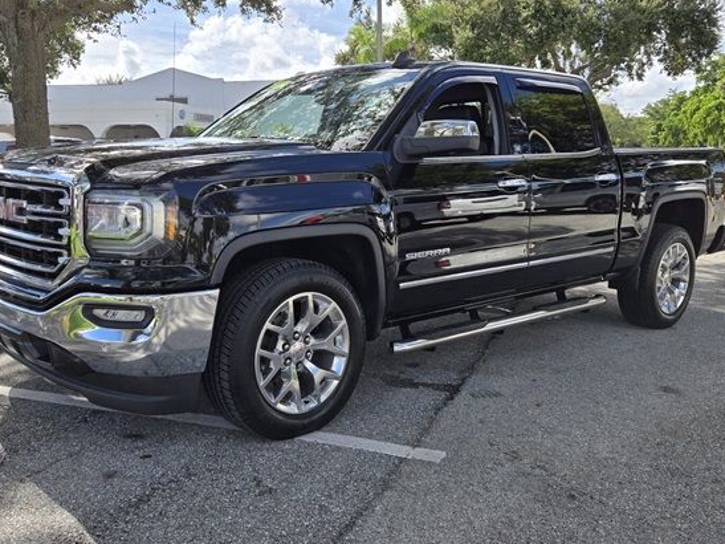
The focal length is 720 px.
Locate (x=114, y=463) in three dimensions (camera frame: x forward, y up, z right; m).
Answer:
(3.40, -0.90, -1.16)

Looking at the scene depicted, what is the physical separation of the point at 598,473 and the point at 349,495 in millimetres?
1210

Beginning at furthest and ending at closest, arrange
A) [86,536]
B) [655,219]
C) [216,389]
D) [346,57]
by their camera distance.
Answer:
[346,57]
[655,219]
[216,389]
[86,536]

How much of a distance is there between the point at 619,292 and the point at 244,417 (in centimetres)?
388

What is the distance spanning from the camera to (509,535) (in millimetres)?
2884

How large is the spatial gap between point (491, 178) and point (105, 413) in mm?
2646

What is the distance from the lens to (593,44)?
22642 mm

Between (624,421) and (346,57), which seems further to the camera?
(346,57)

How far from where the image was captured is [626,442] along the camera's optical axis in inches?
150

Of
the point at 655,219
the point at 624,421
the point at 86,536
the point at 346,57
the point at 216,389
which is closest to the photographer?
the point at 86,536

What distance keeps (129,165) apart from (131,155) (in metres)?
0.16

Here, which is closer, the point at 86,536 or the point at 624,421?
the point at 86,536

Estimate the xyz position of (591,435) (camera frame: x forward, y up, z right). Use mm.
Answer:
(3882, -869, 1218)

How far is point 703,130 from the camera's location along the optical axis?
65600mm

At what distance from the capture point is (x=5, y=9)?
1161cm

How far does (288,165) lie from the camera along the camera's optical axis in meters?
3.53

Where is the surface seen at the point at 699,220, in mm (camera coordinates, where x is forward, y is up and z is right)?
(6506, 456, 3005)

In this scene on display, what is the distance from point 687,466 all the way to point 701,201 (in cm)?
352

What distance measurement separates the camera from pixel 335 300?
12.3 feet

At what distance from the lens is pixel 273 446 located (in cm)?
362

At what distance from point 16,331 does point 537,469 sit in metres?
2.56

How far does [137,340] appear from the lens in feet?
10.3

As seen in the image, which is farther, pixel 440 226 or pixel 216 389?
pixel 440 226
